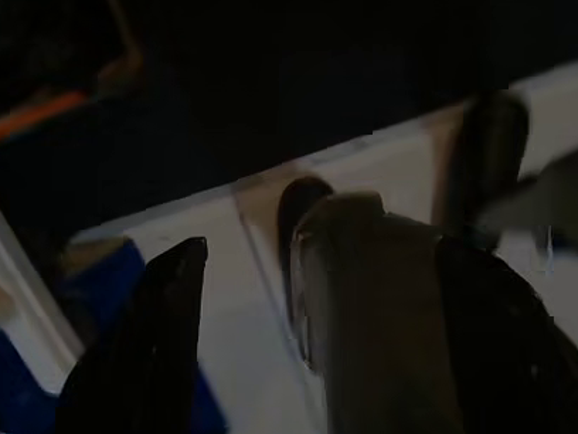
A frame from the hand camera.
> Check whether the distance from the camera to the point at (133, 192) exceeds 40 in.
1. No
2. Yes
1. No
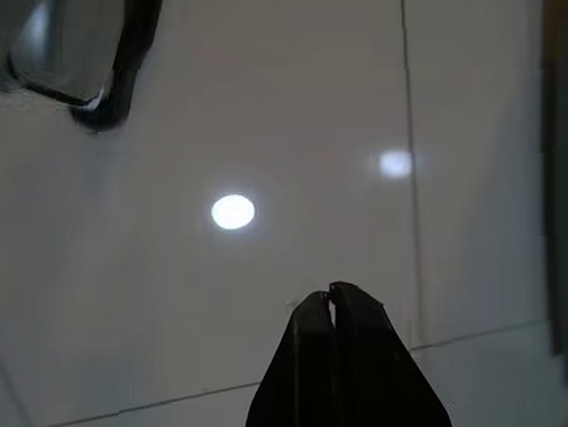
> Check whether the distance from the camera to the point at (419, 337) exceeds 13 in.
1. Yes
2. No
1. Yes
